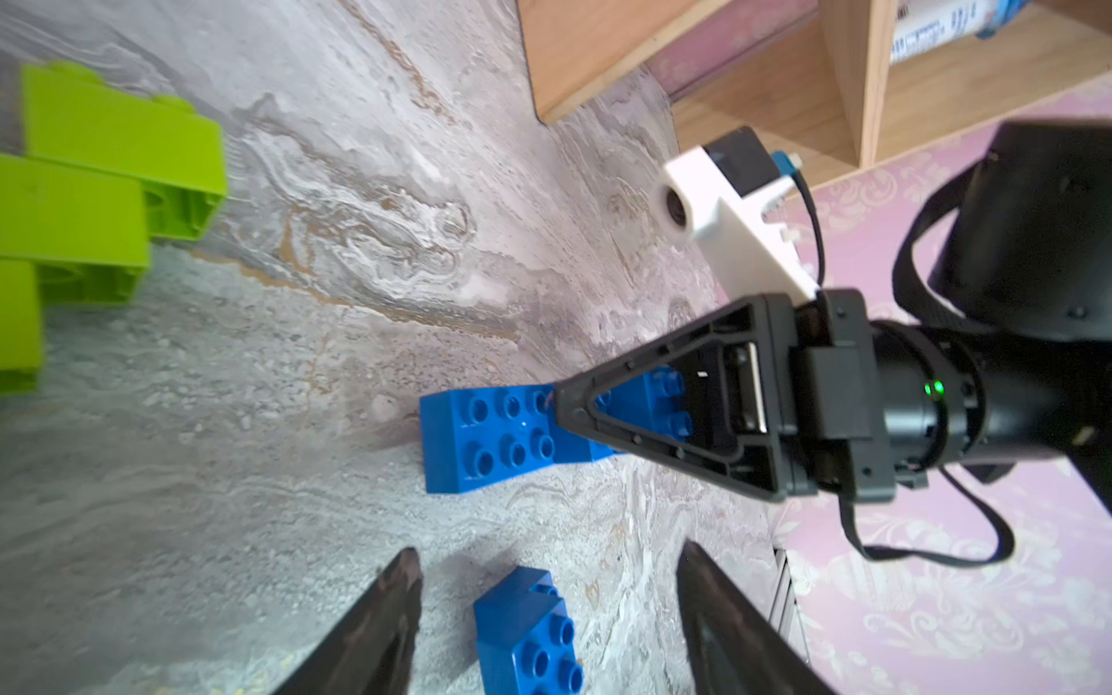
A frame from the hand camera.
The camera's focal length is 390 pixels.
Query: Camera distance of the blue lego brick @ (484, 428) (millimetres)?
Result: About 139 mm
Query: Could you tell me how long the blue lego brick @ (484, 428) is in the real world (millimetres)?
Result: About 47 mm
